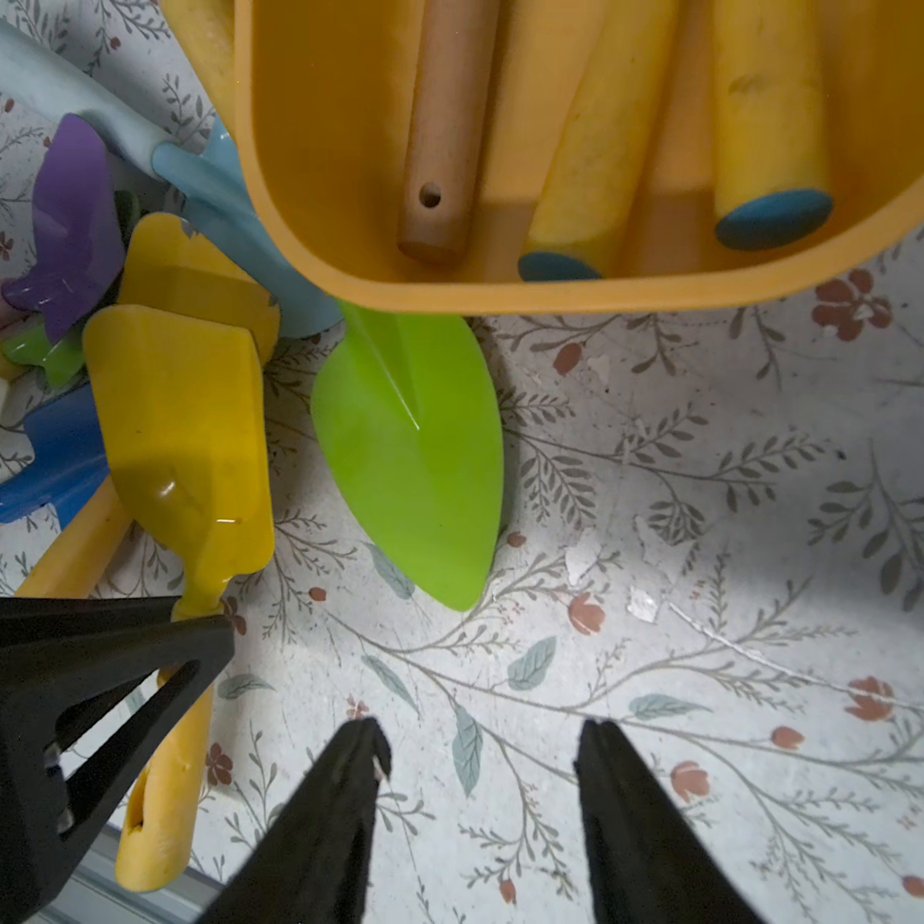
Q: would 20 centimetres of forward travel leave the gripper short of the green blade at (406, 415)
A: nope
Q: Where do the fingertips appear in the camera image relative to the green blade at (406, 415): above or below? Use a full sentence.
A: The fingertips appear below the green blade at (406, 415) in the camera image.
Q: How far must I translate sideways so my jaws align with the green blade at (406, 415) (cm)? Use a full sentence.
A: The side offset from the fingertips to the green blade at (406, 415) works out to 3.0 centimetres to the left.
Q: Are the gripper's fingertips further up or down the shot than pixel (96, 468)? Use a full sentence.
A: In the shot, the gripper's fingertips appear further down.
